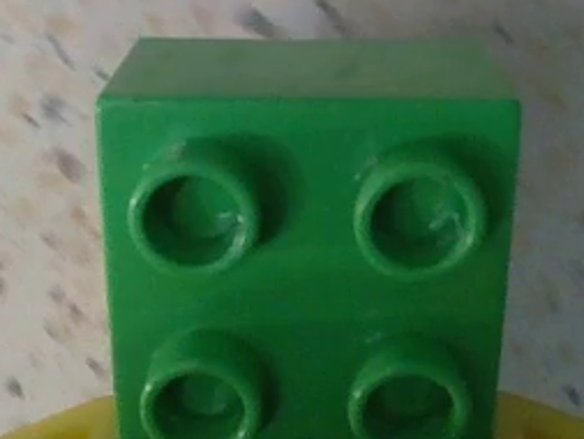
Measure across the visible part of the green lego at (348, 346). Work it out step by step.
True size: about 3.1 cm
Opposite edges: (114, 346), (499, 346)
Size in pixels = 499 - 114 = 385 px
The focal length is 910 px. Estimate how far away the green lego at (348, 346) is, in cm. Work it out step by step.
Depth = focal length * true size / size in pixels = 910 * 3.1 / 385 = 7.3 cm
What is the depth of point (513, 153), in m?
0.068
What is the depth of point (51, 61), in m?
0.106
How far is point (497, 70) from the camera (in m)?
0.075
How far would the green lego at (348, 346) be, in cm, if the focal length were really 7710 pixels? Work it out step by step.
Depth = focal length * true size / size in pixels = 7710 * 3.1 / 385 = 62.1 cm
